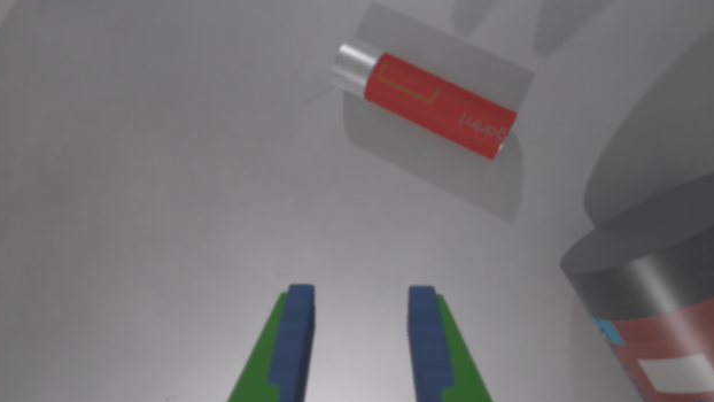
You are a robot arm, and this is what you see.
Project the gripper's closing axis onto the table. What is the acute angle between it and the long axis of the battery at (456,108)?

26 degrees.

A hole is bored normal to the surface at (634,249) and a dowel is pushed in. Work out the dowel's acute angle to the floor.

0 degrees.

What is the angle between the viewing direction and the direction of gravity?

15 degrees.

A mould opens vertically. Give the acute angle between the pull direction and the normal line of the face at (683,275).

11 degrees.

